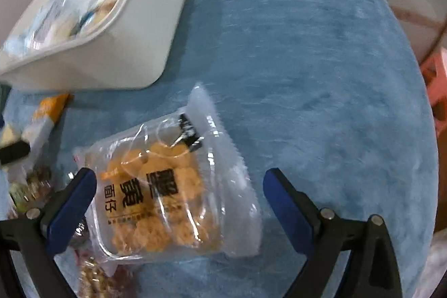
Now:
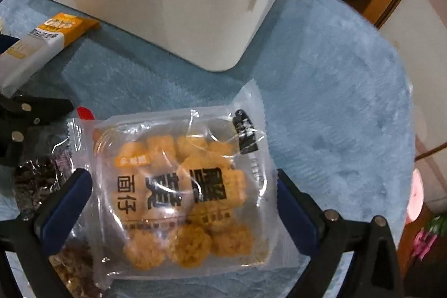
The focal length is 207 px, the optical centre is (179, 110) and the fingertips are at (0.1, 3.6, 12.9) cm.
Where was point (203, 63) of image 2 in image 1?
[137, 85]
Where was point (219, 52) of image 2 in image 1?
[139, 71]
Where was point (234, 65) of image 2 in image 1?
[162, 72]
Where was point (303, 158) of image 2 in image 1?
[250, 113]
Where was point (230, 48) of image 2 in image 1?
[144, 63]
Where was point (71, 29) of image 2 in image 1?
[52, 108]
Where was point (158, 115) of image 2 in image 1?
[119, 135]
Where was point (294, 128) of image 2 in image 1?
[228, 92]
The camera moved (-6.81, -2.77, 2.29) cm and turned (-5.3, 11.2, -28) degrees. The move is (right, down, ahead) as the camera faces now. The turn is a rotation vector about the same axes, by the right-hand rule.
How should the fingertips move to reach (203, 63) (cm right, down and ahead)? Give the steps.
In image 1: (137, 85)
Lens distortion: small
Corrected for the turn = (137, 85) rotated by (5.3, -11.2, 28) degrees = (116, 36)
Disparity in x = 116 - 203 = -87 px
Pixels from centre = 116 - 179 = -63 px
Depth = (focal length * move right - pixels from centre * move ahead) / disparity = (207 * (-6.81) - (-63) * 2.29) / (-87) = (-1409.67 - (-144.27)) / (-87) = -1265.4 / (-87) = 14.5 cm
Right of the camera = (x - centre x) * depth / focal length = (203 - 179) * 14.5 / 207 = 1.7 cm
Down from the camera = (y - centre y) * depth / focal length = (63 - 110) * 14.5 / 207 = -3.3 cm
From the fingertips = (right, down, depth) - fingertips = (1.7, -3.3, 14.5) - (0.1, 3.6, 12.9) = (1.6, -6.9, 1.6) cm
Would the fingertips close on that exact spot? no
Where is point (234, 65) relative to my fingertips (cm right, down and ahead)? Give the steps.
In image 1: (162, 72)
Lens distortion: small
Corrected for the turn = (162, 72) rotated by (5.3, -11.2, 28) degrees = (147, 37)
Disparity in x = 147 - 234 = -87 px
Pixels from centre = 147 - 179 = -32 px
Depth = (focal length * move right - pixels from centre * move ahead) / disparity = (207 * (-6.81) - (-32) * 2.29) / (-87) = (-1409.67 - (-73.28)) / (-87) = -1336.39 / (-87) = 15.4 cm
Right of the camera: about 4.3 cm
Down from the camera: about -3.4 cm
From the fingertips = (right, down, depth) - fingertips = (4.3, -3.4, 15.4) - (0.1, 3.6, 12.9) = (4.2, -7.0, 2.5) cm
Would the fingertips close on that exact spot? no
